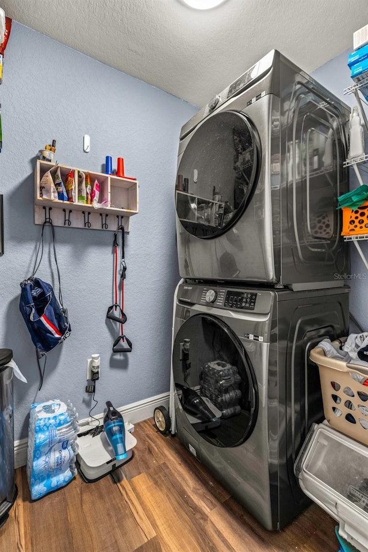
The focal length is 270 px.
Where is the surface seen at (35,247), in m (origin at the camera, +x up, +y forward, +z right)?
(0.17, 1.56, -0.86)

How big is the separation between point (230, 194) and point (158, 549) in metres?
1.53

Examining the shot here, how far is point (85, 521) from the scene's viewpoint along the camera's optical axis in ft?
3.95

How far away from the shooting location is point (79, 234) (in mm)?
1703

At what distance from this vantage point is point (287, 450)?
1.15 metres

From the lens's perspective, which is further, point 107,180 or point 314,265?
point 107,180

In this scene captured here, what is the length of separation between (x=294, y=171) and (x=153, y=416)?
1.88 metres

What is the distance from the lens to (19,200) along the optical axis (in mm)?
1507

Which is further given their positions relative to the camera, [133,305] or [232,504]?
[133,305]

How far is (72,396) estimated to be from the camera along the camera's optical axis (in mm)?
1690

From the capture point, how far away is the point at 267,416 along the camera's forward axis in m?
1.08

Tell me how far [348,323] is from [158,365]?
1312 mm

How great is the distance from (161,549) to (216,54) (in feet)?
8.43

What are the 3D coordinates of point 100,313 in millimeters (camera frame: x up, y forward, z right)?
(-248, 1792, -555)

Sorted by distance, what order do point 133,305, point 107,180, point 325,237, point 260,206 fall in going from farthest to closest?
point 133,305 → point 107,180 → point 325,237 → point 260,206

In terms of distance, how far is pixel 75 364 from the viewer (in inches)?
66.9

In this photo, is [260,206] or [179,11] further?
[179,11]

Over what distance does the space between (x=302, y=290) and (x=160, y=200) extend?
4.12ft

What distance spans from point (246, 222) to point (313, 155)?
477mm

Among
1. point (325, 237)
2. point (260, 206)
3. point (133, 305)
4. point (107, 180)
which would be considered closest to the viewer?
point (260, 206)

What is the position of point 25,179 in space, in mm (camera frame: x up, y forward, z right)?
(543, 1514, -896)

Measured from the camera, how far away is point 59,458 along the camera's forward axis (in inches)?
54.1

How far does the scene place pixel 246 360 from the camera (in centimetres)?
115
